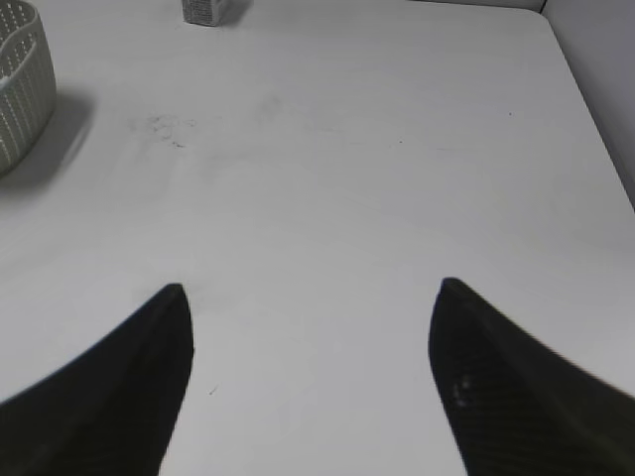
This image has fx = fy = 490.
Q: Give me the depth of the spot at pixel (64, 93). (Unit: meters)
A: 0.482 meters
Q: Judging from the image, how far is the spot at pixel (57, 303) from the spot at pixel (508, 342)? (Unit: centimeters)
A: 33.3 centimeters
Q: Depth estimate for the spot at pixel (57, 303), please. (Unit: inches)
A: 13.4 inches
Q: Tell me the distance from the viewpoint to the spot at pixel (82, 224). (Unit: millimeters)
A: 383 millimeters
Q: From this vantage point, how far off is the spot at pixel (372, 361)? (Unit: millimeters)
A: 321 millimeters
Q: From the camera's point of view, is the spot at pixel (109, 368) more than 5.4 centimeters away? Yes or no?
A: yes
